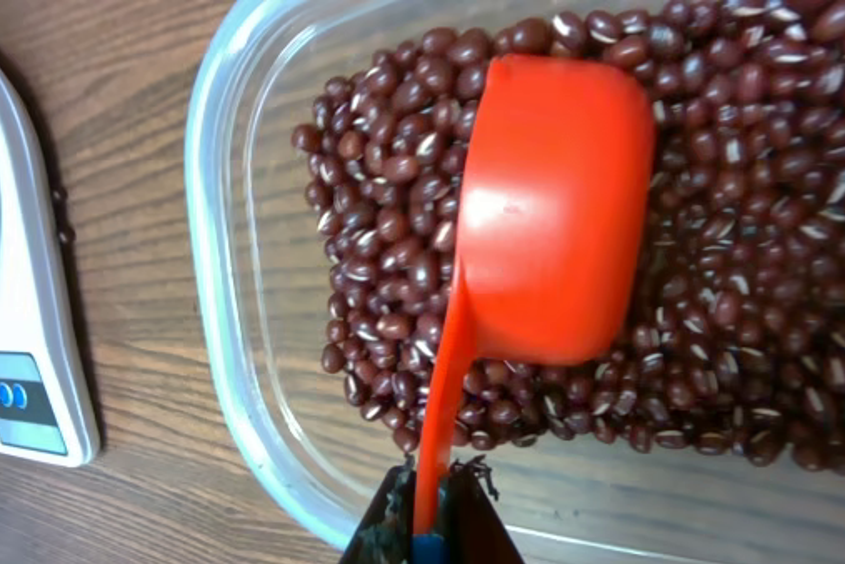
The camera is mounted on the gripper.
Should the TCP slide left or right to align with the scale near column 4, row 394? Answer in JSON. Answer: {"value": "left"}
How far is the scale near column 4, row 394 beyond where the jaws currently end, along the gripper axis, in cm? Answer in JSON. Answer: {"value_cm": 15.8}
